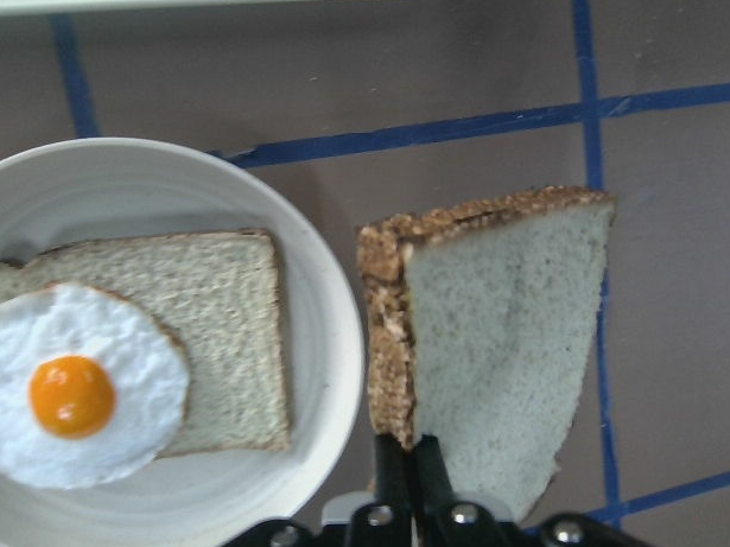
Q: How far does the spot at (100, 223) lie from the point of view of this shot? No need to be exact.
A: about 24 centimeters
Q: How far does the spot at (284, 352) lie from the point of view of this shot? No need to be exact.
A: about 26 centimeters
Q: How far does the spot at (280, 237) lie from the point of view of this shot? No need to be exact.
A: about 25 centimeters
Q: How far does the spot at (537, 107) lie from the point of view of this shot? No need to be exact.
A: about 28 centimeters
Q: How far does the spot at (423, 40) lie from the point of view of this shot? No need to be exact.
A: about 26 centimeters
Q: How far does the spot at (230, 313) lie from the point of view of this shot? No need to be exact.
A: about 25 centimeters
